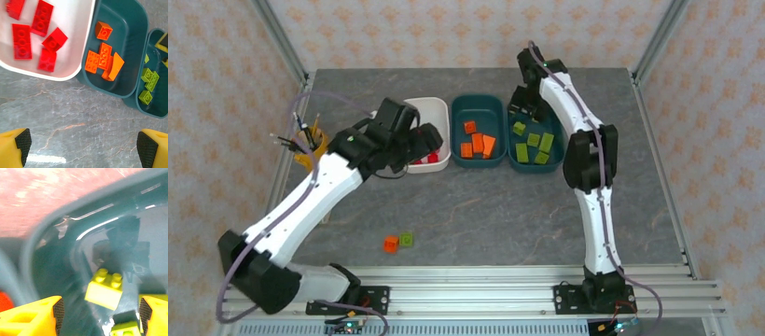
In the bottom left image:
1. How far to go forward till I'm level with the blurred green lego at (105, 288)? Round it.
approximately 3 centimetres
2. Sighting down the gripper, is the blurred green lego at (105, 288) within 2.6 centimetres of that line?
yes
